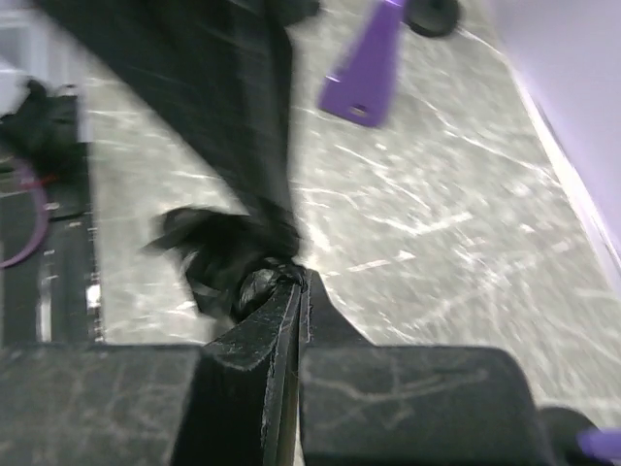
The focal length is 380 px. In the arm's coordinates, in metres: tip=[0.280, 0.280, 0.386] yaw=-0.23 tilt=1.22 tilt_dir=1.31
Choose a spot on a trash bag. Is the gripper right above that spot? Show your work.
Trash bag: at (210, 63)
Spot straight below the gripper: (293, 341)
Gap right in the picture ≈ -0.026 m
Gap up in the picture ≈ 0.037 m
Picture right, in the arm's axes = (cos(yaw), sin(yaw)) = (cos(-0.23), sin(-0.23)) = (0.974, -0.228)
Picture up, in the arm's axes = (-sin(yaw), cos(yaw)) = (0.228, 0.974)
Move = gap right · picture right + gap up · picture up = -0.026 · (0.974, -0.228) + 0.037 · (0.228, 0.974) = (-0.017, 0.042) m
Goal = tip + move = (0.280, 0.280) + (-0.017, 0.042) = (0.263, 0.322) m
Distance to move = √((-0.017)² + 0.042²) = 0.045 m
Lined up (within 0.02 m)? 0.045 ≥ 0.02, so no
